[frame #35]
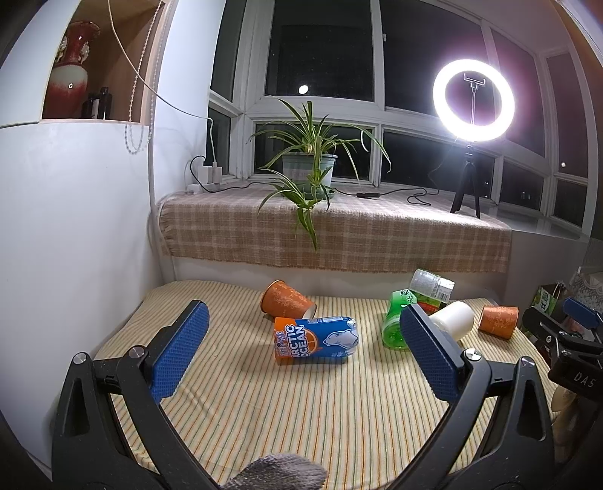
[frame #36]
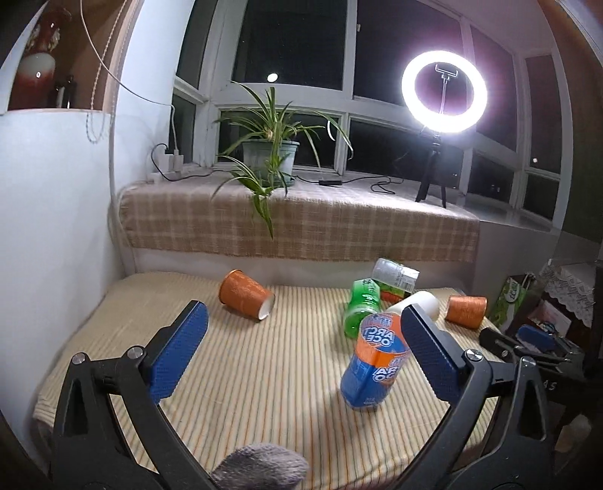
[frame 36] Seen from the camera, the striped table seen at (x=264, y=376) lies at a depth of 10.7 inches.
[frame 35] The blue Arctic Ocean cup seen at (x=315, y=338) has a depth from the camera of 12.0 inches.
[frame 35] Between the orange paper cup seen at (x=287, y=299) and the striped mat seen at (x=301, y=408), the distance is 7.5 inches.
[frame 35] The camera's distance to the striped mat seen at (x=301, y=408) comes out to 9.4 inches.
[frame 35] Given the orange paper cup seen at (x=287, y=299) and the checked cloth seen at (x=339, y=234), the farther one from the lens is the checked cloth.
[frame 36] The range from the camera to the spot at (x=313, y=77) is 40.2 inches.
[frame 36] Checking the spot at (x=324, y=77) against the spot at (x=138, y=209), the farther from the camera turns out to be the spot at (x=324, y=77).
